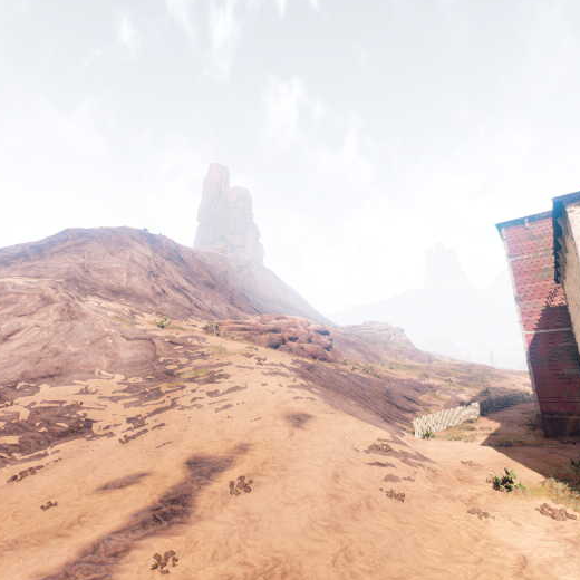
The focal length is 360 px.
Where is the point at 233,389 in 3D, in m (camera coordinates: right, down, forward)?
(-2.41, 4.35, 15.81)

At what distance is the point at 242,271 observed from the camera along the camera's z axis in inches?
2941

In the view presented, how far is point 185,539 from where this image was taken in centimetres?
674

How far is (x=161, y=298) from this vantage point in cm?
3542

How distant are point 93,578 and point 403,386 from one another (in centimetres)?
2912

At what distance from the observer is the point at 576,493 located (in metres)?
8.94

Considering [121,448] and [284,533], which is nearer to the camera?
[284,533]

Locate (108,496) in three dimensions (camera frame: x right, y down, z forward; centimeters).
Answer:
(-428, 491, 886)

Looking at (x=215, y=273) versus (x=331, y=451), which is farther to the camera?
(x=215, y=273)

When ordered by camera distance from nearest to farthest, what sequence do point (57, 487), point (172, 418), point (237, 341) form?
1. point (57, 487)
2. point (172, 418)
3. point (237, 341)

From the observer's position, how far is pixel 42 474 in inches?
432

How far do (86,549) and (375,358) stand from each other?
51237 mm

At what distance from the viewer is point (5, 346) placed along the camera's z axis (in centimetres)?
2088

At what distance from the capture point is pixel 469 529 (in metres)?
7.27

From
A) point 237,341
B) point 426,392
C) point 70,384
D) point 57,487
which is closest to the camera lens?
point 57,487

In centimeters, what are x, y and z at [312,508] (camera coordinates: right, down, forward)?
(50, 457, 759)

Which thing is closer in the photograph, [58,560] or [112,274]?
[58,560]

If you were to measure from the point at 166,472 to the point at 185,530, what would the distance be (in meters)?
3.06

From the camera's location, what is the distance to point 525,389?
138ft

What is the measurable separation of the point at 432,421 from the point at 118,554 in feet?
56.1

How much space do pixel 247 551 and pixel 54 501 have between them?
575 cm

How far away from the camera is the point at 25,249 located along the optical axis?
3723 centimetres

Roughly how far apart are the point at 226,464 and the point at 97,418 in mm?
7316
